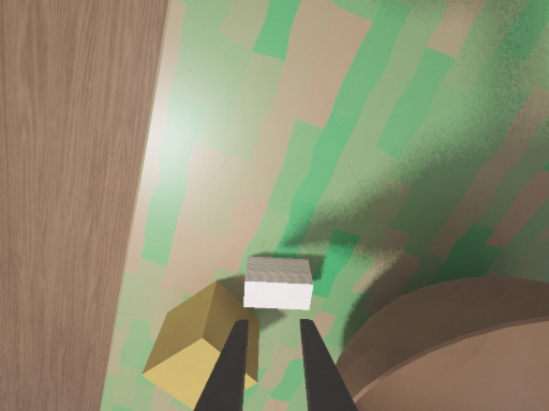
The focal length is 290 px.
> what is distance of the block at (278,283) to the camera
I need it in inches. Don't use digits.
seven inches
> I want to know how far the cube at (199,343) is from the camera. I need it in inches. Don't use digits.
six inches
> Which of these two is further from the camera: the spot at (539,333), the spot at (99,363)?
the spot at (99,363)
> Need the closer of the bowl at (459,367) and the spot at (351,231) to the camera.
the spot at (351,231)
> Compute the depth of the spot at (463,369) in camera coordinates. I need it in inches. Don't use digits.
nine inches
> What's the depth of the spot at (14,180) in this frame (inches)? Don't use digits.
forty-two inches
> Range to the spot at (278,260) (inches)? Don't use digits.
seven inches
